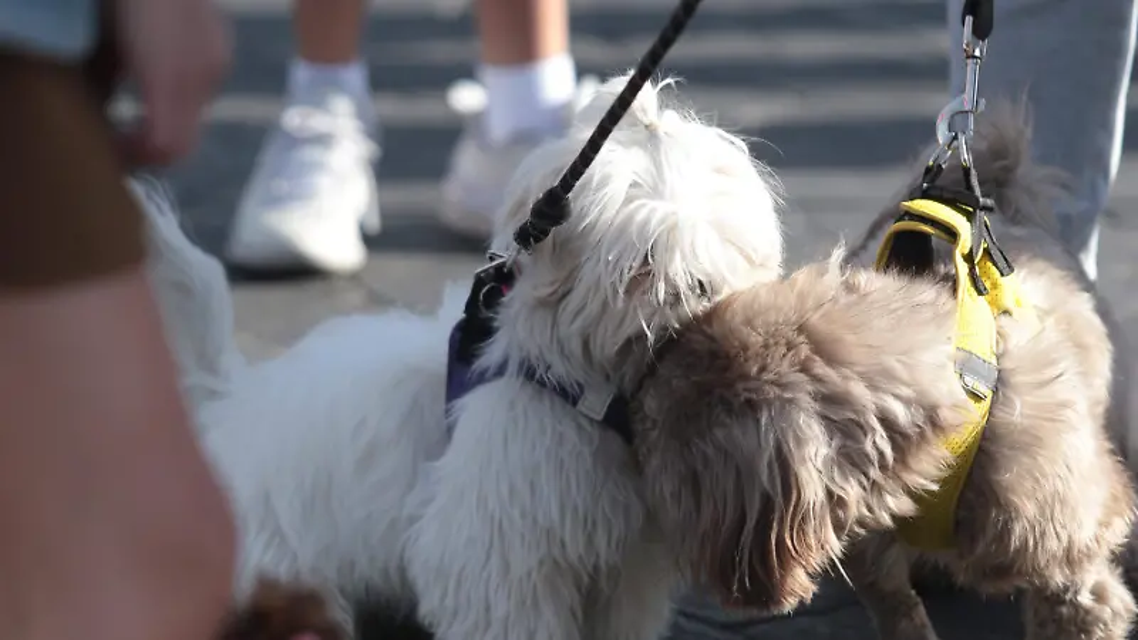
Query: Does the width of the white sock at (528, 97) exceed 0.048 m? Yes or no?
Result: Yes.
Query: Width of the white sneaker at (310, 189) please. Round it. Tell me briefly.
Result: About 0.1 m.
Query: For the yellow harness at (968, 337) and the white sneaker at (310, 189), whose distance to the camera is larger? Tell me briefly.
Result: Looks like the white sneaker.
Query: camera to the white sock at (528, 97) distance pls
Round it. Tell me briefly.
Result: About 1.8 m from the camera.
